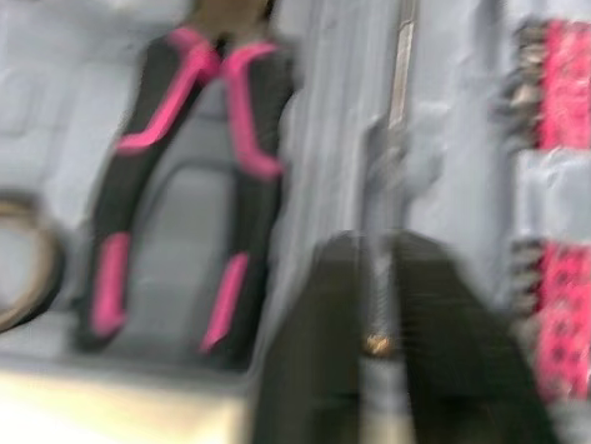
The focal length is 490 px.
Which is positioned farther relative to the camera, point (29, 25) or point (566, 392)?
point (29, 25)

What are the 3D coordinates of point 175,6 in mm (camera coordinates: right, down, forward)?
(-40, -72, 166)

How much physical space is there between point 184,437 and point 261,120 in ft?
0.326

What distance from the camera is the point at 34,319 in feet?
0.492

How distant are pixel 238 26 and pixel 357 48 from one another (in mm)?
40

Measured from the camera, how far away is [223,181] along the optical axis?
0.157m

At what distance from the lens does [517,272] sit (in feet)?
0.502

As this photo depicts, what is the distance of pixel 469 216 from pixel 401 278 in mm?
87

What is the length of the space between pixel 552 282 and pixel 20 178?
6.71 inches

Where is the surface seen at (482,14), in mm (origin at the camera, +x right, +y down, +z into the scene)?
(66, -73, 167)

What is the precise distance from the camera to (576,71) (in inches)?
6.29

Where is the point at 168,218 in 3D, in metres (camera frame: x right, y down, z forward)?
(-0.039, -0.001, 0.156)

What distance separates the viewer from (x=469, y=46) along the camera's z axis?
0.538ft

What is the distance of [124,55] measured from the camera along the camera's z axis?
6.47 inches

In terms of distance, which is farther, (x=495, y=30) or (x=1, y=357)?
(x=495, y=30)

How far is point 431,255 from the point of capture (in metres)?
0.082

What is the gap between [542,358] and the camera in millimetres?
145

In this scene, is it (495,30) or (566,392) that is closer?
(566,392)

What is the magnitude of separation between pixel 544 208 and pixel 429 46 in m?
0.066

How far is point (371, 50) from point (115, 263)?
10.5 cm

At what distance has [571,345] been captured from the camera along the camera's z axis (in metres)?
0.146
